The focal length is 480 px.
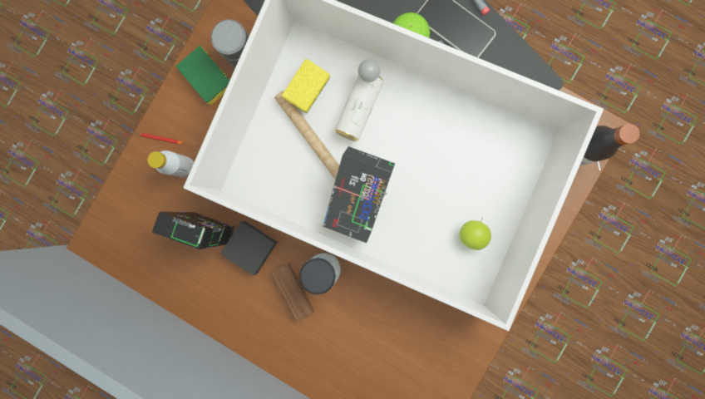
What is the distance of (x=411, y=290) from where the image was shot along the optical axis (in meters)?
0.974

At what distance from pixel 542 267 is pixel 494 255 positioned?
9.8 cm

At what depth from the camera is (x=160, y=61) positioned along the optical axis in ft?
6.356

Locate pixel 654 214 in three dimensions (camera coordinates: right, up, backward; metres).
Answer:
(1.139, -0.055, -1.816)

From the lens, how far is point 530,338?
1824mm

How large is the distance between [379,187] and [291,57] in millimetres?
356

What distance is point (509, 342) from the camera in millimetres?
1828

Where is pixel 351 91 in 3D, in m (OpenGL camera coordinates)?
(-0.002, 0.213, -0.955)

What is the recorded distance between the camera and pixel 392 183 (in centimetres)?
98.0

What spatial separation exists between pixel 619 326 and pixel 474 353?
3.769 feet

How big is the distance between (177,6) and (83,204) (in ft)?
2.901

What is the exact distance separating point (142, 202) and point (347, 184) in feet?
1.492

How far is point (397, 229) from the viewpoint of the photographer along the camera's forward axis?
3.204 ft

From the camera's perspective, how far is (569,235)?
1.830m

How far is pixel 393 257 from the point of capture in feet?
3.199

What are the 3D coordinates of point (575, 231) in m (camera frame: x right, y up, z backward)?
(0.848, -0.122, -1.829)

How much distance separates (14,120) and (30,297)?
155.1 centimetres

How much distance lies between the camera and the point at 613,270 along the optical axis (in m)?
1.817

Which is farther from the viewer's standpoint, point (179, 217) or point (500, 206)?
point (500, 206)

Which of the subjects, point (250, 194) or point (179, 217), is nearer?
point (179, 217)
